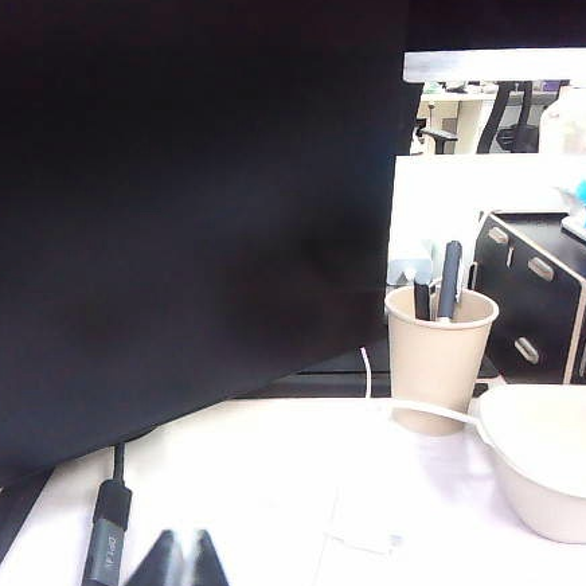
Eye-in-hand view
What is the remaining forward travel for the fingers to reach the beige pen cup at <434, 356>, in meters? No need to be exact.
0.28 m
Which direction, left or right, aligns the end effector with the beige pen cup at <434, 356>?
right
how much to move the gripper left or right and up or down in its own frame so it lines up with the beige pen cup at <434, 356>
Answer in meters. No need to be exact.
0.13 m to the right and 0.15 m down
